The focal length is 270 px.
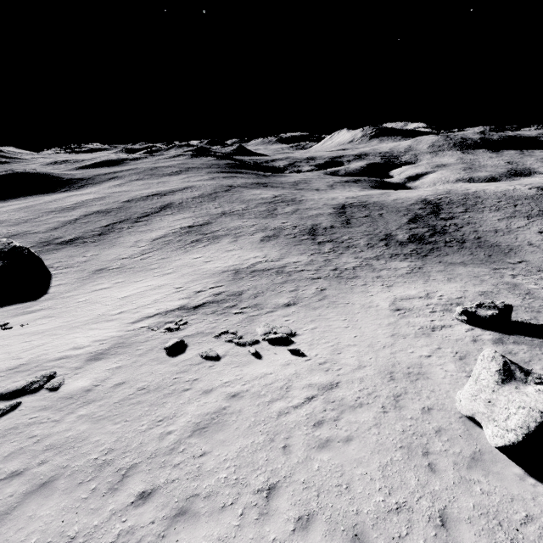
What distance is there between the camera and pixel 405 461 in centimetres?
777

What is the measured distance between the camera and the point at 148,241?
4781 cm

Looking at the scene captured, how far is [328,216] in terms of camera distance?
5231 centimetres

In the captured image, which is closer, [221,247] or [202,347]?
[202,347]

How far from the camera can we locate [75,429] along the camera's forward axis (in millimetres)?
9375

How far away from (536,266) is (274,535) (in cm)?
4246

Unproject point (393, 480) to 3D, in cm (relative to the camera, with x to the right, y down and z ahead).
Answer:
(325, 559, 726)

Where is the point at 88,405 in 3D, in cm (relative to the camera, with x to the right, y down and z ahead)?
(-716, 523, 1062)

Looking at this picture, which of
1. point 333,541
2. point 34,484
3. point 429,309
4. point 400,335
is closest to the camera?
point 333,541

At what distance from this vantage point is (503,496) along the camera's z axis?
22.4ft

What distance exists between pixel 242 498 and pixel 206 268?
84.8ft

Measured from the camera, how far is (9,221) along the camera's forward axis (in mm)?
68500

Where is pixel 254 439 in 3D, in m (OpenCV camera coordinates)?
(-0.56, 5.37, 8.70)

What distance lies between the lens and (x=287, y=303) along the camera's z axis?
2155cm

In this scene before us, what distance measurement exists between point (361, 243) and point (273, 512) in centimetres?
3738

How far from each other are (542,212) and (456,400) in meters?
60.4

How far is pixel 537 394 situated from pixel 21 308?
36.1m

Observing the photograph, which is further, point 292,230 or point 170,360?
point 292,230

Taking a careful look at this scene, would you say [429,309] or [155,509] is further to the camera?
[429,309]

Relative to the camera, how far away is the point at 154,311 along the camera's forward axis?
20875mm

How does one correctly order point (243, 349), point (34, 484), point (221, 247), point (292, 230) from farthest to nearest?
1. point (292, 230)
2. point (221, 247)
3. point (243, 349)
4. point (34, 484)

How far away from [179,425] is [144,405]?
1.98 meters

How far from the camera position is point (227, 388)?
11.3 metres
